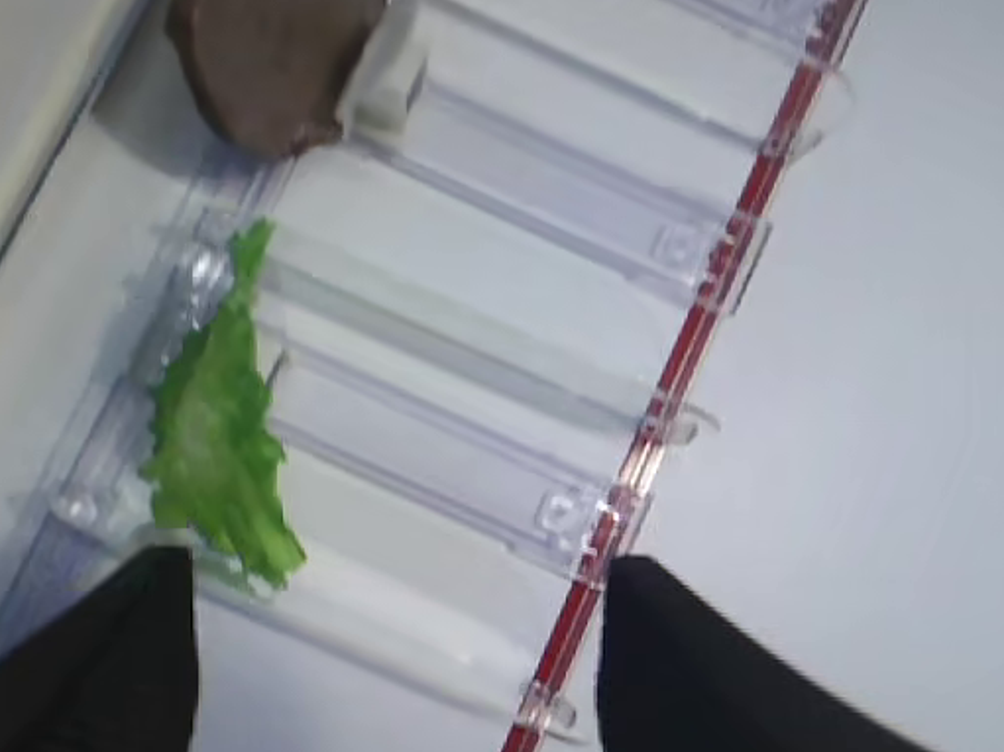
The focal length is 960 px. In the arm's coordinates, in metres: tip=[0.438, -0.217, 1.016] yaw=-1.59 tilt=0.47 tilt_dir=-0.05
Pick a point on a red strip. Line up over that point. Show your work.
Red strip: at (836, 22)
Where the gripper would land: (395, 529)
Offset right in the picture ≈ 0.164 m
Offset up in the picture ≈ 0.191 m
Picture right, in the arm's axes = (cos(yaw), sin(yaw)) = (cos(-1.59), sin(-1.59)) = (-0.019, -1.000)
Picture up, in the arm's axes = (-sin(yaw), cos(yaw)) = (1.000, -0.019)
Move = offset right × picture right + offset up × picture up = 0.164 × (-0.019, -1.000) + 0.191 × (1.000, -0.019) = (0.188, -0.168) m
New position = tip + move = (0.438, -0.217) + (0.188, -0.168) = (0.626, -0.385) m
Length of the move = √(0.188² + (-0.168)²) = 0.252 m
Lined up before the move (within 0.02 m)? 0.252 ≥ 0.02, so no
